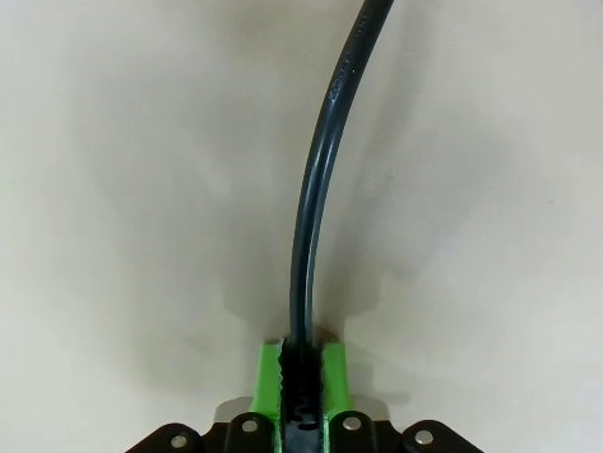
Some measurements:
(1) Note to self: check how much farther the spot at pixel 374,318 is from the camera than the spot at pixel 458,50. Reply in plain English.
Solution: About 31mm further away.
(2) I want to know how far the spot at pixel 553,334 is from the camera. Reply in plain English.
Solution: Close to 154mm.
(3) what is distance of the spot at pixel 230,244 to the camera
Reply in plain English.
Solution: It's 141mm away.
